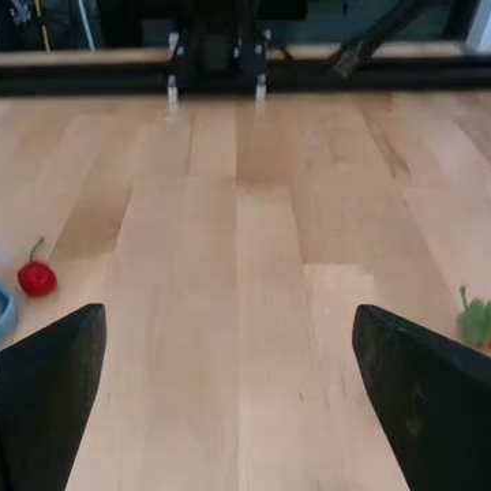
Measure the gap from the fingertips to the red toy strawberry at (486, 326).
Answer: 21.1 cm
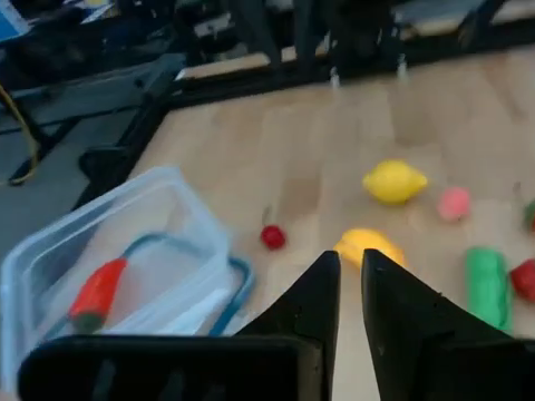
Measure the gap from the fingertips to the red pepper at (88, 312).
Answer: 30.2 cm
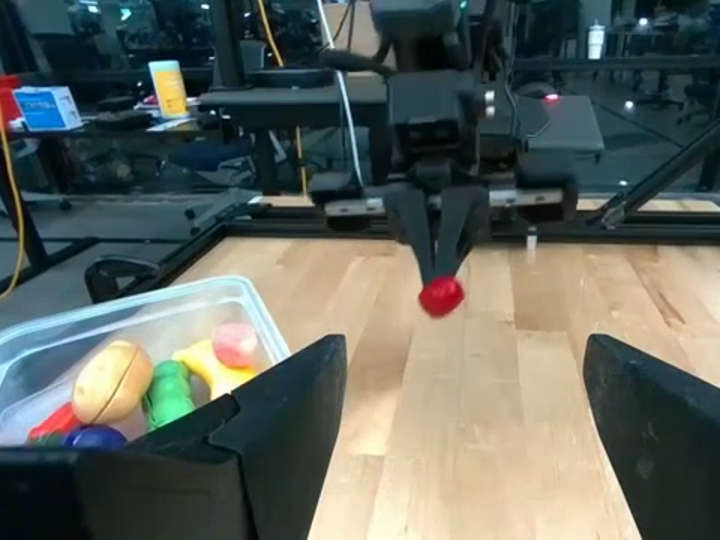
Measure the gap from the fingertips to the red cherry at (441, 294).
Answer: 15.4 cm
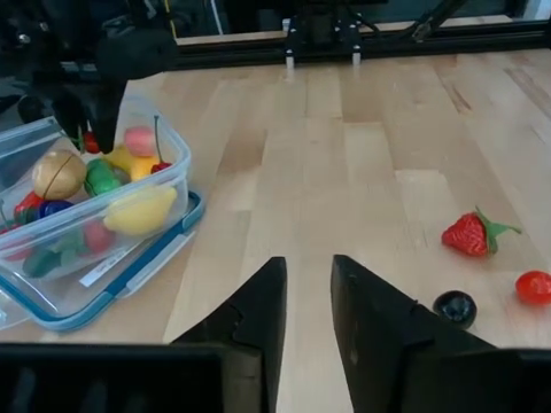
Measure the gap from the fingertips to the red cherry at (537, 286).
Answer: 21.2 cm
